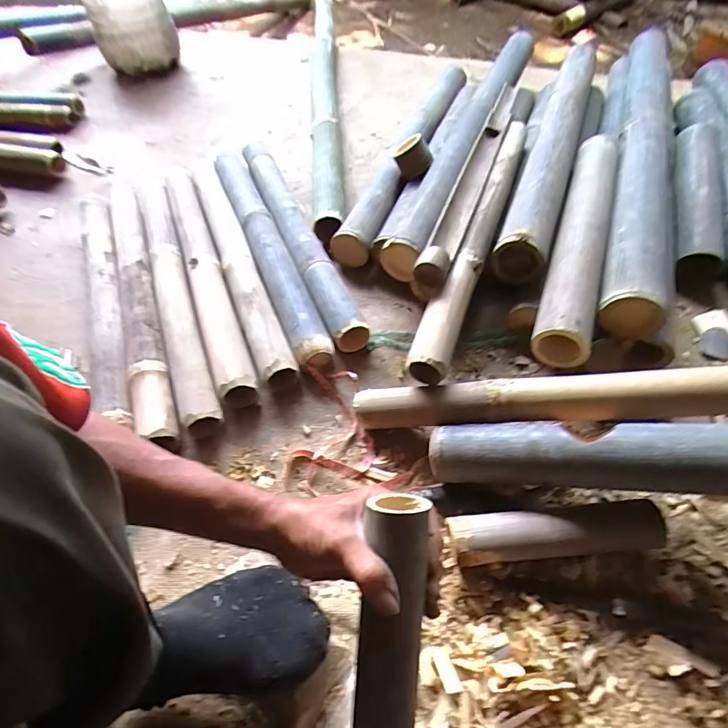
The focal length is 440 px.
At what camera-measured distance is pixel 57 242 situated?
92.1cm

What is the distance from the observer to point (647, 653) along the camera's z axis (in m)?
0.47

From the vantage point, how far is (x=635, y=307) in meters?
0.59

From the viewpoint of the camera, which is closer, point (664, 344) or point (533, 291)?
point (664, 344)

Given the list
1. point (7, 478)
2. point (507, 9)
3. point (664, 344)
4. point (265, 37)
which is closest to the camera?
point (7, 478)

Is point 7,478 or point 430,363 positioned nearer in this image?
point 7,478

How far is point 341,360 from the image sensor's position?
2.282 feet

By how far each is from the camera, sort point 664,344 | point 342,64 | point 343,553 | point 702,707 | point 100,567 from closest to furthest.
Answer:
point 100,567, point 343,553, point 702,707, point 664,344, point 342,64

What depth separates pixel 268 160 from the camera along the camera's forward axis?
39.19 inches

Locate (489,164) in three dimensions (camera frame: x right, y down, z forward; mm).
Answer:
(233, -369, 820)

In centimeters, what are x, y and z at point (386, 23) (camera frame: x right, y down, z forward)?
(10.1, -154.7, 202.0)

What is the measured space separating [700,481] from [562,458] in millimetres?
126

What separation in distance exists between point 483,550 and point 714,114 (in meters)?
1.08

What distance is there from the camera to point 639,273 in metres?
0.60

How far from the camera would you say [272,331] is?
0.69m

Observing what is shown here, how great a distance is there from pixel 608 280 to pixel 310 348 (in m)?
0.44

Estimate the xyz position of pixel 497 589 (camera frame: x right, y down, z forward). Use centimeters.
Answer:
(15.4, 25.9, 50.6)

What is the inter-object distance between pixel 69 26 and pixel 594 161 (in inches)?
60.93

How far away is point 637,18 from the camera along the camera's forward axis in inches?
75.77

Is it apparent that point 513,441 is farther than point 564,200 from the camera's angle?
No

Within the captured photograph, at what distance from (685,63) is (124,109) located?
2.04m

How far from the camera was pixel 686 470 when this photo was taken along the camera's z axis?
0.44 metres

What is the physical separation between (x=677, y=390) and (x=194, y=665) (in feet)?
1.86
